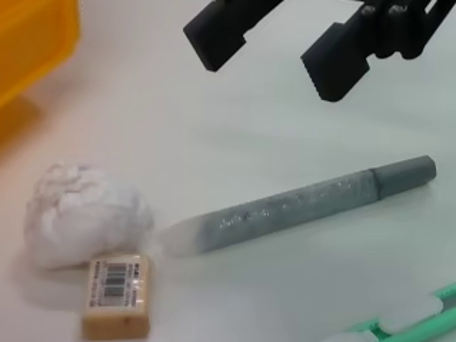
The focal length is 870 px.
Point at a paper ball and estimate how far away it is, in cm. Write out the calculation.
Position in the image: (82, 212)
Endpoints: (25, 216), (153, 216)
Apparent size = 153 - 25 = 128 px
Real size: about 4.7 cm
Depth = focal length * real size / apparent size = 870 * 4.7 / 128 = 31.9 cm
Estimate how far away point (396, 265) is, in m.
0.355
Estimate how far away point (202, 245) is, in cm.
34.5
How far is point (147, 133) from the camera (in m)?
0.411
